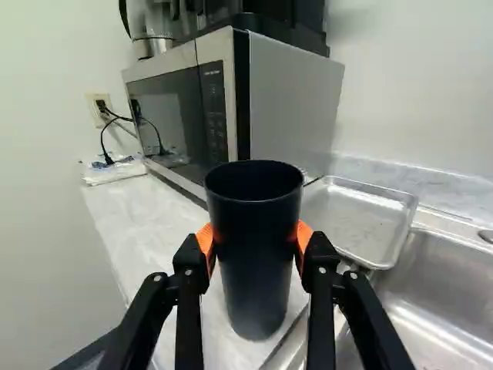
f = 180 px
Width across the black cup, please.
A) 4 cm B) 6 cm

B

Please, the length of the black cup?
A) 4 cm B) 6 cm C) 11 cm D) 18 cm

D

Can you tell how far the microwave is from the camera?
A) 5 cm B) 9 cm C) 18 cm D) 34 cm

D

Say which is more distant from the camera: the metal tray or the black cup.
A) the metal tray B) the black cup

A

